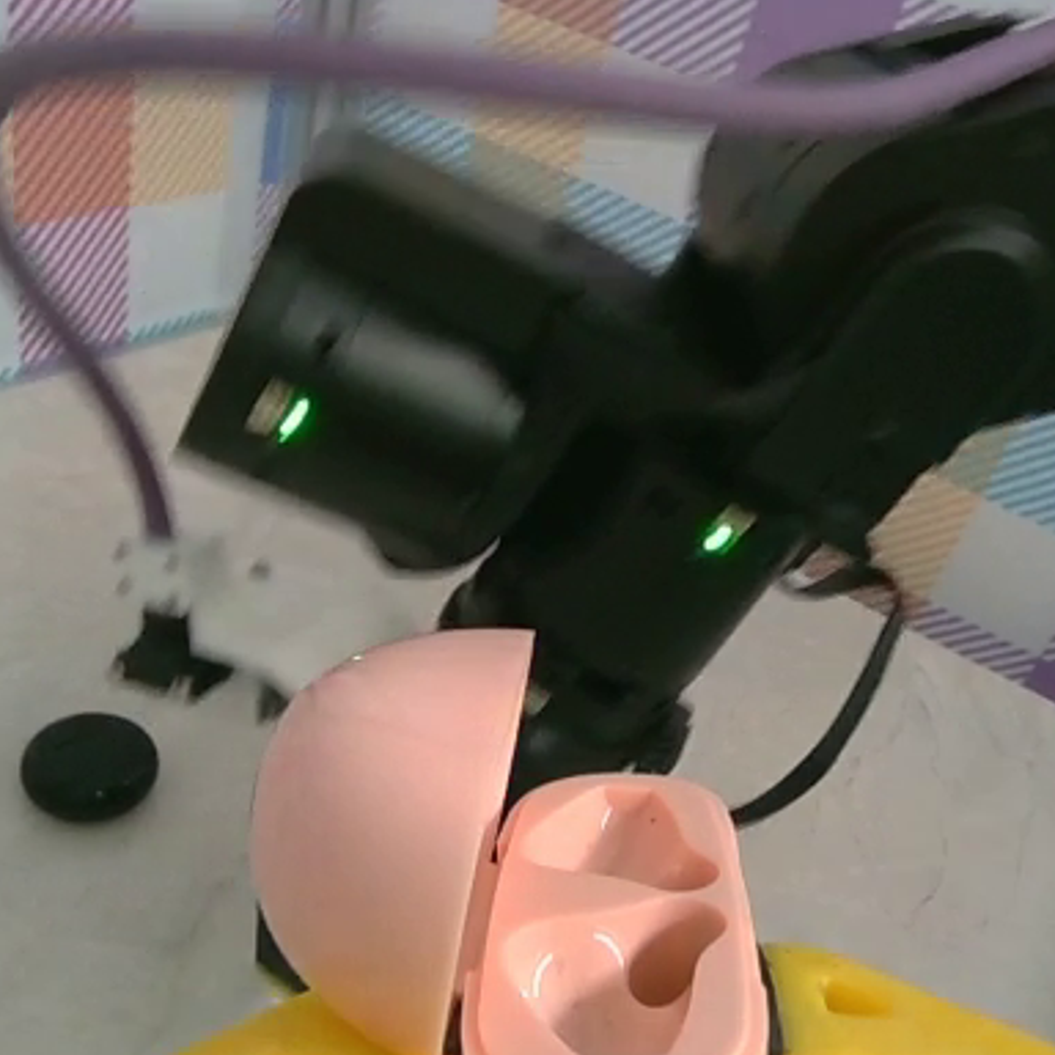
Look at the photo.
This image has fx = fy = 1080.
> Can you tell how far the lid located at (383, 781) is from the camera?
6.6 cm or so.
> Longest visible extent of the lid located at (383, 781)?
Looks like 2.6 cm.
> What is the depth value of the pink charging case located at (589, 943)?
The pink charging case located at (589, 943) sits about 7.4 cm away.
